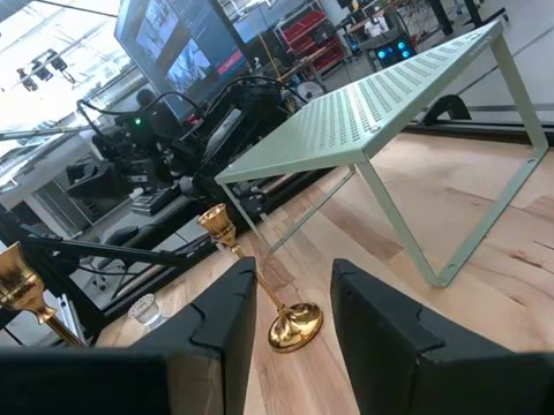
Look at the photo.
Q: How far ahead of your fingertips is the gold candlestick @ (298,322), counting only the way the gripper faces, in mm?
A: 241
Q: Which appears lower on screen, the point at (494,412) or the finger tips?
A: the point at (494,412)
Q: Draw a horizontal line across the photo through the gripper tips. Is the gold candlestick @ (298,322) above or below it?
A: below
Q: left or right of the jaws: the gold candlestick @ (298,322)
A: right
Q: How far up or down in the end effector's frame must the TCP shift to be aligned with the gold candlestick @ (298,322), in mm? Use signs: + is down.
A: 201
